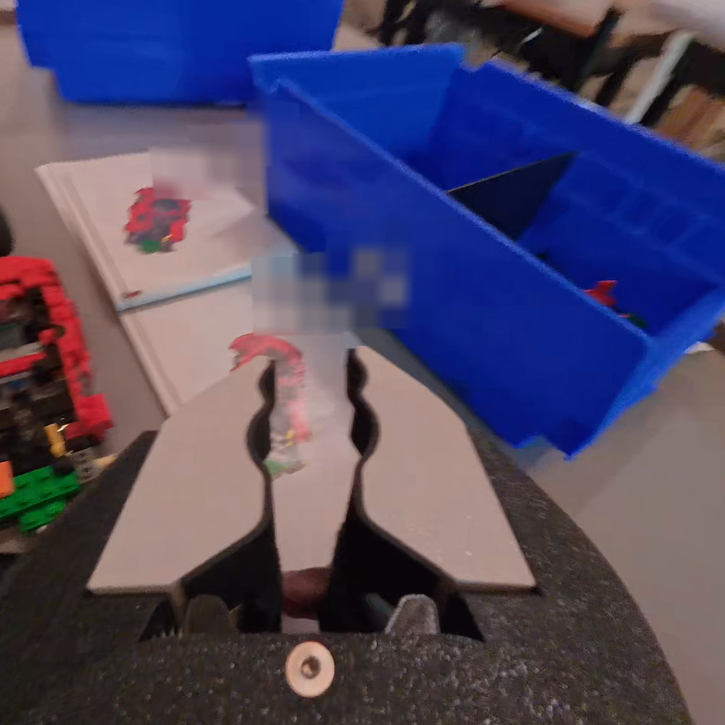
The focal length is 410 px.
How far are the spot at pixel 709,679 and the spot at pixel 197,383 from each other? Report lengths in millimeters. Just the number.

276

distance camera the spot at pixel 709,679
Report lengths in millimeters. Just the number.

187

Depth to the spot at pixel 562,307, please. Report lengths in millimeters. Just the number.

177

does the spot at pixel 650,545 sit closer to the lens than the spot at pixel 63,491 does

No.

